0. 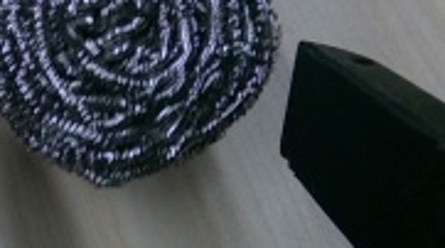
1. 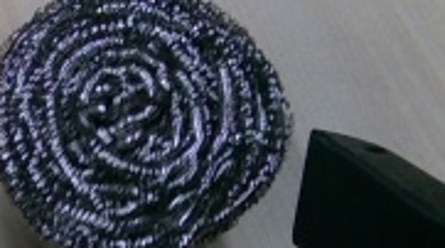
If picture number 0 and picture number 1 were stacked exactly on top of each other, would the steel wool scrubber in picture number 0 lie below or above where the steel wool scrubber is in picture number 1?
above

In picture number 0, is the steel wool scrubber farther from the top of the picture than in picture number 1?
no

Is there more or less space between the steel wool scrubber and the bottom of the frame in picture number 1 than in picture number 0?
less

